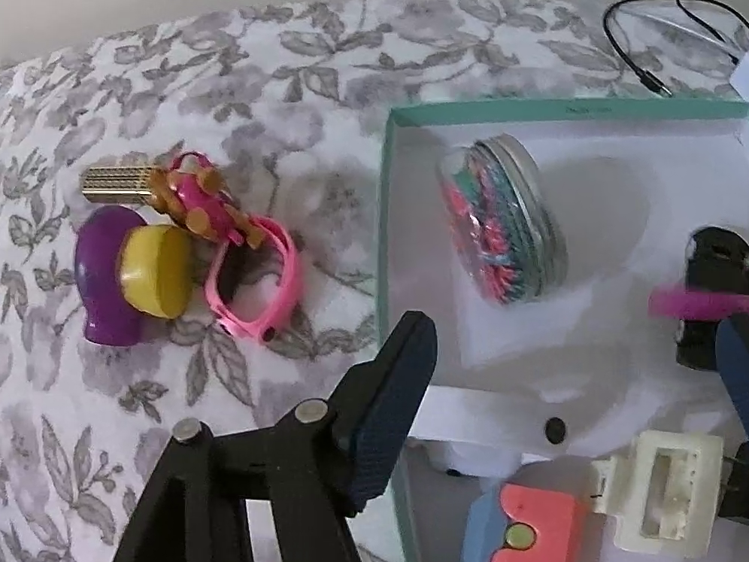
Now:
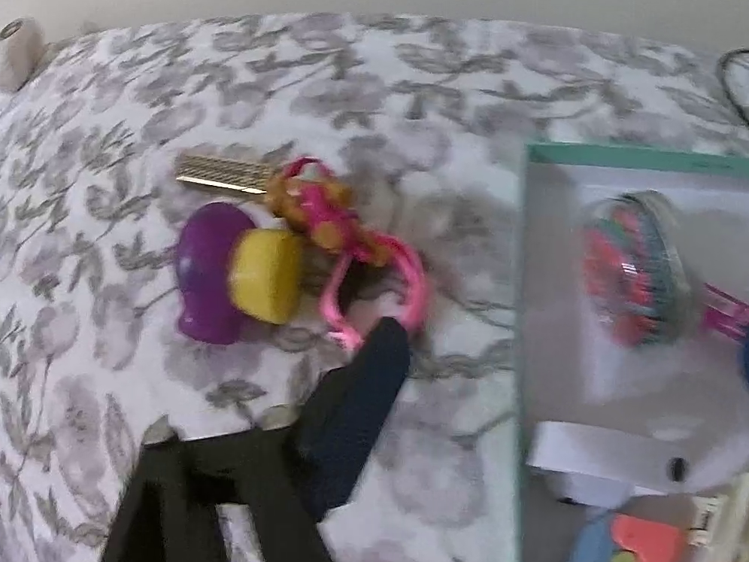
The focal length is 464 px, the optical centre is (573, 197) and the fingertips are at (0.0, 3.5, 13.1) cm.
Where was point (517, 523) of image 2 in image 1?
[408, 500]
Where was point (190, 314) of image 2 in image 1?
[92, 319]
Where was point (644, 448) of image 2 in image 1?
[530, 412]
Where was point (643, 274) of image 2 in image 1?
[494, 221]
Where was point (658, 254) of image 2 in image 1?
[507, 199]
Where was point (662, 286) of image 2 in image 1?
[516, 232]
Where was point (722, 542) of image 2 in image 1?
[629, 508]
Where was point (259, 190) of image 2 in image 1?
[149, 191]
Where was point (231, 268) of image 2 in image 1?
[120, 268]
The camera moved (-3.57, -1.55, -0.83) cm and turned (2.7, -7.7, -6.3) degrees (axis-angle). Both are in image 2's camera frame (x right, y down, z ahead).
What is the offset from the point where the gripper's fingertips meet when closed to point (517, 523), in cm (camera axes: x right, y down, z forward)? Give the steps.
Match in image 1: (408, 500)
Lens distortion: too large to triangulate
Depth by eye ≈ 14.2 cm
Right of the camera ≈ -2.1 cm
Down from the camera ≈ 12.2 cm
Offset = (right, down, depth) - fingertips = (-2.1, 12.2, 14.2) - (0.0, 3.5, 13.1) = (-2.1, 8.7, 1.1) cm
Between the fingers? no
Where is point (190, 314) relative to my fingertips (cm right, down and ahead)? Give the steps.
Match in image 1: (92, 319)
Lens distortion: too large to triangulate
Depth by eye ≈ 15.9 cm
Right of the camera ≈ -18.2 cm
Down from the camera ≈ 5.5 cm
Offset = (right, down, depth) - fingertips = (-18.2, 5.5, 15.9) - (0.0, 3.5, 13.1) = (-18.2, 2.0, 2.8) cm
Between the fingers? no
